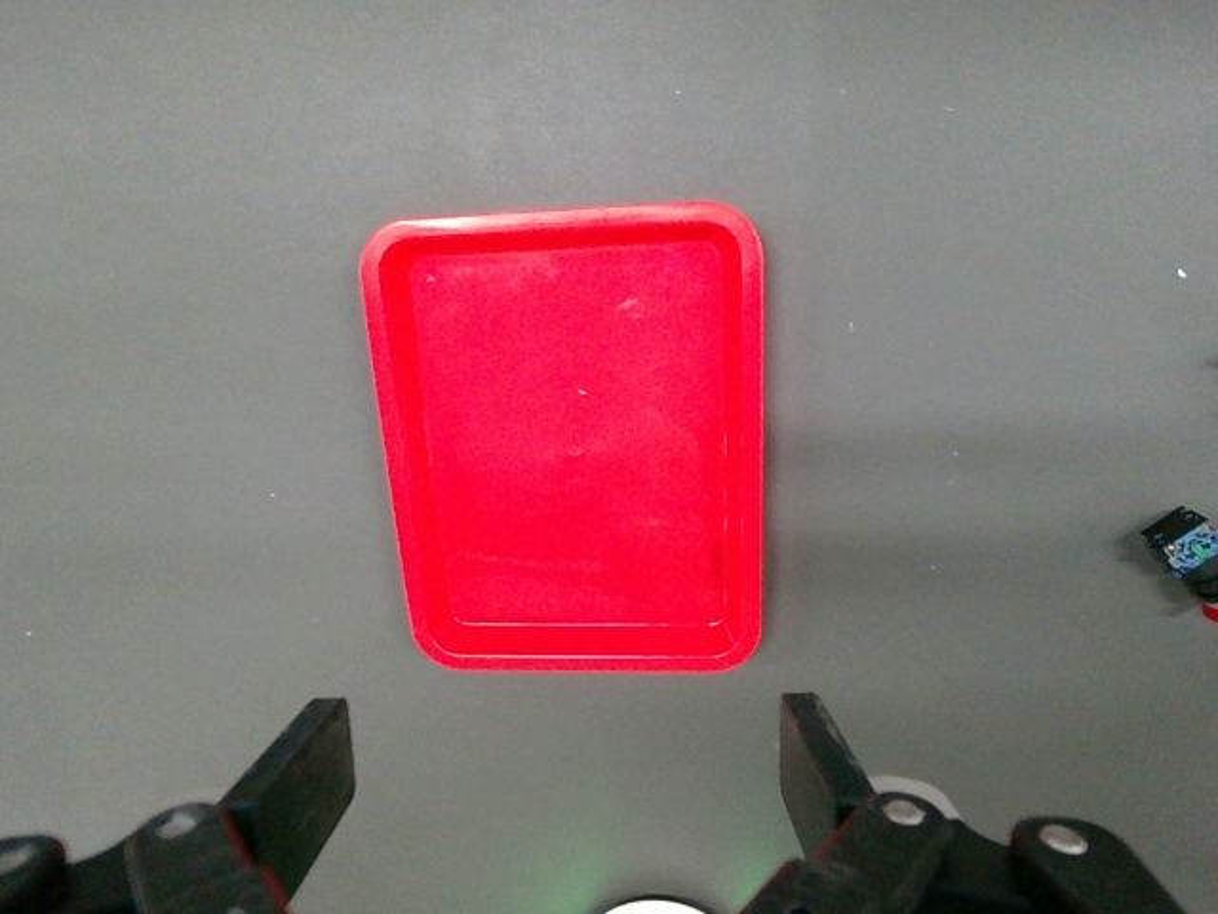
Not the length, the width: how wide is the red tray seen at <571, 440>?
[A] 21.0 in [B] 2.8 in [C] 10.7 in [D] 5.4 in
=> [C] 10.7 in
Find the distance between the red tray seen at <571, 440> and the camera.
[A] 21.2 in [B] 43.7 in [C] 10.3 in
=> [A] 21.2 in
